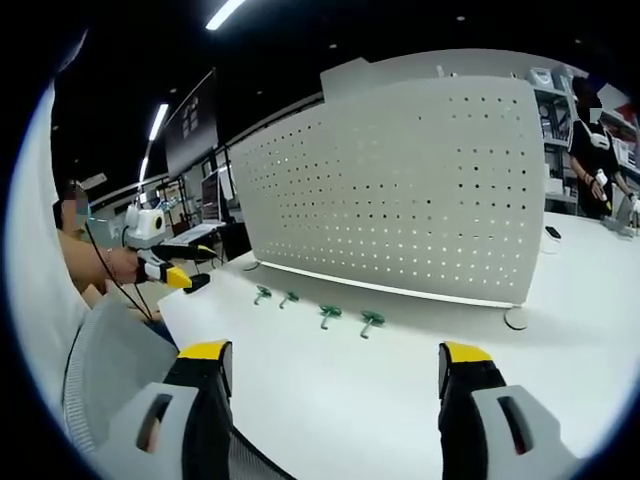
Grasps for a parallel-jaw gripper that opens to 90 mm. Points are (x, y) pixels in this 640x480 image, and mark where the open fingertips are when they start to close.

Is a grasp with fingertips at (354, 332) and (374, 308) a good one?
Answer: Yes

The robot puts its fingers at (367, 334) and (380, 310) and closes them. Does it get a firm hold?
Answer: Yes

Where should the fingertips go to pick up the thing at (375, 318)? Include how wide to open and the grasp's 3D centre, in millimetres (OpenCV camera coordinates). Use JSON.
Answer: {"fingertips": [[355, 331], [382, 309]], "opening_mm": 67, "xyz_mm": [62, 124, 334]}

